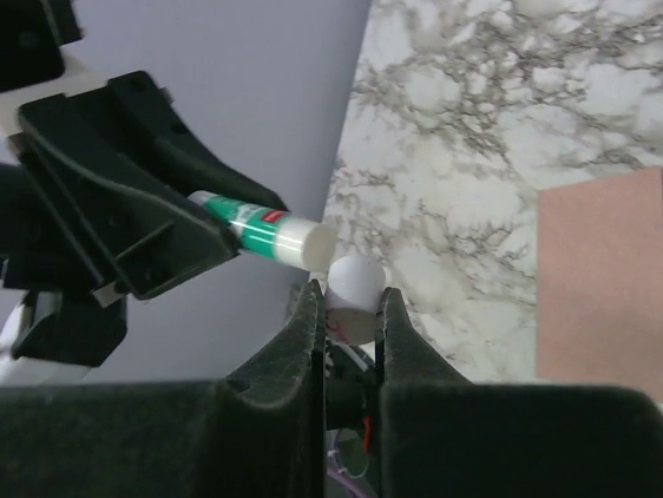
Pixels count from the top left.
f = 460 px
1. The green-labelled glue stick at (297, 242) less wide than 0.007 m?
No
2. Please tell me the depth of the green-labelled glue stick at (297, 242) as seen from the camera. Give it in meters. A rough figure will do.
~0.16 m
